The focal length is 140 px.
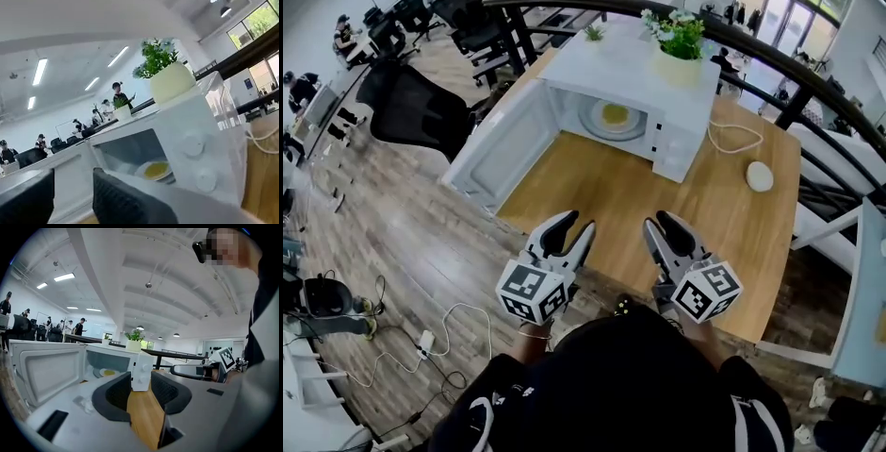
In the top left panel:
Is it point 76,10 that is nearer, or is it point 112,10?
point 76,10

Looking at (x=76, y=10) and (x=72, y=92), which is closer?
(x=76, y=10)

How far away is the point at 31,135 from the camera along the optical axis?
3773 mm

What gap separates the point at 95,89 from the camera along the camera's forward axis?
16.558 feet

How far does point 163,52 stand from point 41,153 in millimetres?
1258

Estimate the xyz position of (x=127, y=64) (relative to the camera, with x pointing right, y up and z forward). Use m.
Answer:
(-0.366, 1.711, 5.222)

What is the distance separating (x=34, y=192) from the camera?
0.204ft

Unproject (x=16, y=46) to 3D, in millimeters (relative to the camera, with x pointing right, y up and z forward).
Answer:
(-1142, 657, 961)

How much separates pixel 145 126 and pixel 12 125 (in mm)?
5071

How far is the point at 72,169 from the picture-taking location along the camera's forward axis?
0.449 m

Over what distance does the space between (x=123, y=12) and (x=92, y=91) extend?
319.4 cm

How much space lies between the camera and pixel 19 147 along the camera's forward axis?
11.305ft

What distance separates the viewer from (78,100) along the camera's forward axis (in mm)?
4731

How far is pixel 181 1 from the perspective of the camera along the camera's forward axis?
3903 millimetres

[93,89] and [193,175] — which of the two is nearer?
[193,175]

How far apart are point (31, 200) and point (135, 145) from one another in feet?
2.090

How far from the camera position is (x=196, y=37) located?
482.7 centimetres

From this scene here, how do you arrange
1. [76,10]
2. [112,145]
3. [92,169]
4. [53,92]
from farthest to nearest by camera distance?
[53,92], [76,10], [112,145], [92,169]

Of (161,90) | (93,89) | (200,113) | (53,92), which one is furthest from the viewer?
(93,89)

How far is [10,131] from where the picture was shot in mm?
3360

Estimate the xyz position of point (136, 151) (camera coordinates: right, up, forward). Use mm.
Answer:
(-10, -180, 681)

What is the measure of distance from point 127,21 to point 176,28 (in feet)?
7.221

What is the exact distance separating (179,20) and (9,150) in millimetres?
6137
